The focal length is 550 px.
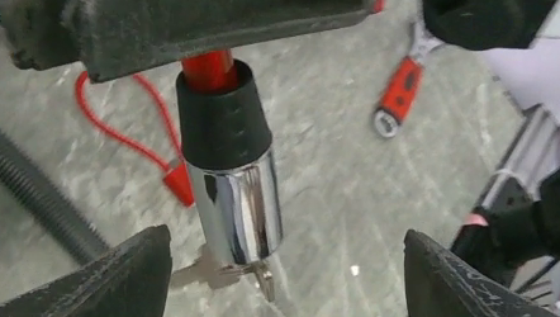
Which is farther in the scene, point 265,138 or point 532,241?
point 532,241

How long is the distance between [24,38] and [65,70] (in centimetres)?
37.3

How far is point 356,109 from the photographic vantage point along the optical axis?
1.995 feet

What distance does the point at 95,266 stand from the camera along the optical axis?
11.4 cm

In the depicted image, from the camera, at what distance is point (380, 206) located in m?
0.570

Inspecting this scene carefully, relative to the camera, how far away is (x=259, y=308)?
452 millimetres

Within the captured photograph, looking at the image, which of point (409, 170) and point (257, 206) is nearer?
point (257, 206)

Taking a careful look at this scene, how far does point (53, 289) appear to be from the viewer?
0.101 meters

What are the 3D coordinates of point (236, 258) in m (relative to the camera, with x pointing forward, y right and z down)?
(0.163, -0.013, 0.030)

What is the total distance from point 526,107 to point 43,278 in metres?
0.738

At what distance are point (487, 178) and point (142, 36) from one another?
658 mm

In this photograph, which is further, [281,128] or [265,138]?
[281,128]

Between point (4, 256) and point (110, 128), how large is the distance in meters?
0.125

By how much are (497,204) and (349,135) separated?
22.9 centimetres

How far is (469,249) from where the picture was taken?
23.85 inches

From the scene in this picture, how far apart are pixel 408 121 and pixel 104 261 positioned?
57.1 centimetres

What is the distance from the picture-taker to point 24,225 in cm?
38.6

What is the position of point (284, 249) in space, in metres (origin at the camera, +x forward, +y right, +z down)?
(0.488, 0.005, 0.081)

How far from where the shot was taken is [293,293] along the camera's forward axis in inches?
18.67

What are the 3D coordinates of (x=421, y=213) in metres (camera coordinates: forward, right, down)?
(0.598, 0.157, 0.061)

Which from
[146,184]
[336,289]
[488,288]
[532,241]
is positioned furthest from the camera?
[532,241]

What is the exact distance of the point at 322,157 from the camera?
0.554m

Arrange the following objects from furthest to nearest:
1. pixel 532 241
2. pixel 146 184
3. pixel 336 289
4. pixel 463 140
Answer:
1. pixel 463 140
2. pixel 532 241
3. pixel 336 289
4. pixel 146 184
